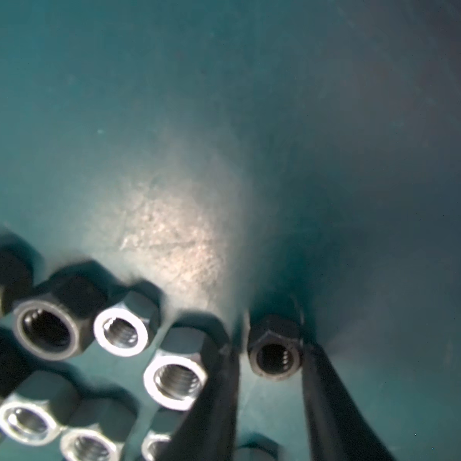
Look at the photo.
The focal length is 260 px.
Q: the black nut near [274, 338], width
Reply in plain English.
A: For the black nut near [274, 338], the width is 0.018 metres.
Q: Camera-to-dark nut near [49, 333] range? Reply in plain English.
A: The picture puts the dark nut near [49, 333] at a depth of 0.090 metres.
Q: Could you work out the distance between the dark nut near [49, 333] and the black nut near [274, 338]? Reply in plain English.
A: Measured in 3D, the distance from the dark nut near [49, 333] to the black nut near [274, 338] is 0.079 metres.
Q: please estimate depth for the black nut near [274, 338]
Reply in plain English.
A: From the viewpoint of this photo, the black nut near [274, 338] is 0.087 metres away.
